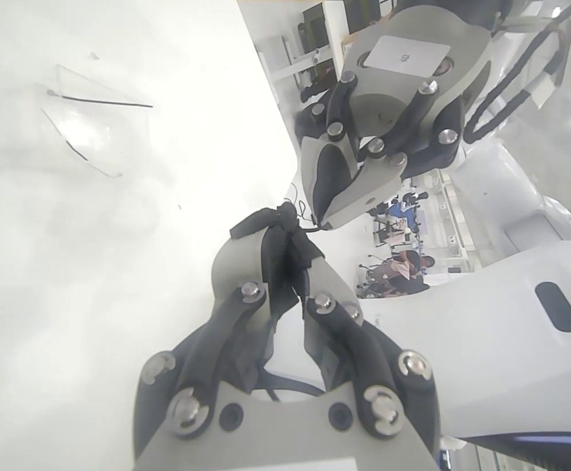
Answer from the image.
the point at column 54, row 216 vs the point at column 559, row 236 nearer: the point at column 54, row 216
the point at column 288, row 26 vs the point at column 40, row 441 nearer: the point at column 40, row 441
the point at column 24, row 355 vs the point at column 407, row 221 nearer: the point at column 24, row 355
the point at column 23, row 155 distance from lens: 25.4 cm
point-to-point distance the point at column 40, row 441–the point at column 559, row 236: 69.9 cm
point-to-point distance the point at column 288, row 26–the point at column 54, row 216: 340.9 cm
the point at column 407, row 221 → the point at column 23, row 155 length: 541.3 cm
